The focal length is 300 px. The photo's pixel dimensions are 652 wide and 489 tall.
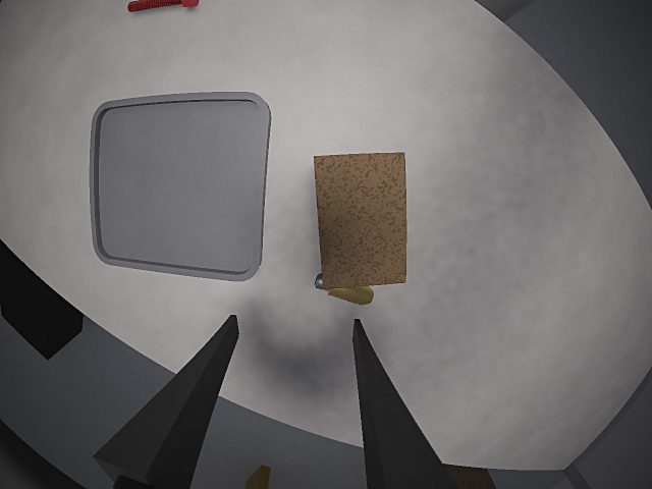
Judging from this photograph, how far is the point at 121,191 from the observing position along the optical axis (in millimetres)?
245

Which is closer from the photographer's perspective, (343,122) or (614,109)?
(343,122)

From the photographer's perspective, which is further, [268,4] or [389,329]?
[389,329]

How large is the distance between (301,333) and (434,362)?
0.505ft

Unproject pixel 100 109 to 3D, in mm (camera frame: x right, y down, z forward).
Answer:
(-221, -132, 214)

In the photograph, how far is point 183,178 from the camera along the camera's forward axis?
0.802 ft

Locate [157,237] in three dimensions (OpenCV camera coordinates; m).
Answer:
(-0.163, -0.006, 0.258)

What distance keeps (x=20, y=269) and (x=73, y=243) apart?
1.302 m

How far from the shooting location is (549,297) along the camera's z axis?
290mm

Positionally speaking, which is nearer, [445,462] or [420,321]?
[420,321]

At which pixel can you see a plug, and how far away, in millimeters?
(348,293), 258 millimeters

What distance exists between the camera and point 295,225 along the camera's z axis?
0.261m

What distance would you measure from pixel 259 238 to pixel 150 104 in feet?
0.545

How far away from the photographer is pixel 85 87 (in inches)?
8.48

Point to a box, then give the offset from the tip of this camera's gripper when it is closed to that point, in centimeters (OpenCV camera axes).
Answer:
[362, 218], offset (3.8, -6.2, -0.2)

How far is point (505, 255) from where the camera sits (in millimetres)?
274

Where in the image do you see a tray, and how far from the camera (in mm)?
(180, 183), 246 mm

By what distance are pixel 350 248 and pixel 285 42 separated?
19.1cm

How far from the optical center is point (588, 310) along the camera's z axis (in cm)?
29.9

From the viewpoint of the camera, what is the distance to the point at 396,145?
245 millimetres
